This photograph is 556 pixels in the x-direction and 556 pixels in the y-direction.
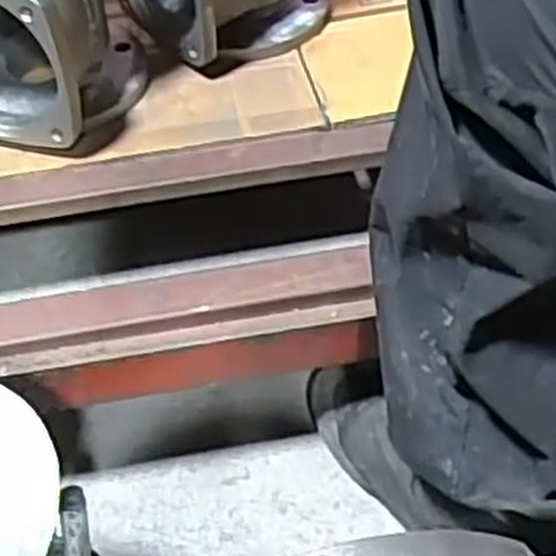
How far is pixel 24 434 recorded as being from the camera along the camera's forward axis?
0.439m

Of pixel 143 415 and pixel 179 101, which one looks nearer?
pixel 143 415

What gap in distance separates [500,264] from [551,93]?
92 millimetres

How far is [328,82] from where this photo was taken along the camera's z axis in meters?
0.823

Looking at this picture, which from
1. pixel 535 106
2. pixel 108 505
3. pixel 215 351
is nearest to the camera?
pixel 535 106

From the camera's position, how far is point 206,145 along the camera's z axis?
77.0 centimetres

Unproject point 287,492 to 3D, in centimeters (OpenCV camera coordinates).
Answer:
(0.6, 15.6, 68.6)

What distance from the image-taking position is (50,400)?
1.984 ft

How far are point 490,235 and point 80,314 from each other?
329 millimetres

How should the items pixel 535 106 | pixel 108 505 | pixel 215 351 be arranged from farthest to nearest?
pixel 108 505 > pixel 215 351 > pixel 535 106

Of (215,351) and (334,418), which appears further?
(334,418)

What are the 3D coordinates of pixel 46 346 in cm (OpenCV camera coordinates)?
(-16.2, 4.8, 64.0)

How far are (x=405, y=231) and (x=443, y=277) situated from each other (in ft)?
0.103

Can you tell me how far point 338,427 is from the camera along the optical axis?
0.683m

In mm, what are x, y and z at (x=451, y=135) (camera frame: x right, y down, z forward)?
(75, -62, 402)

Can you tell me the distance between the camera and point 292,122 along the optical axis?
0.789 m

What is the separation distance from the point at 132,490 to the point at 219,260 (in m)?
0.236

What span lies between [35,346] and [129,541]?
15.4 centimetres

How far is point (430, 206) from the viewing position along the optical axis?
43.9 centimetres

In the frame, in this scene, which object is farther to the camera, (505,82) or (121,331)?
(121,331)

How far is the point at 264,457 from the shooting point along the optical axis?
70.6cm

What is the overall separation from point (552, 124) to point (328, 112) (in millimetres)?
422

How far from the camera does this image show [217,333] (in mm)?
660
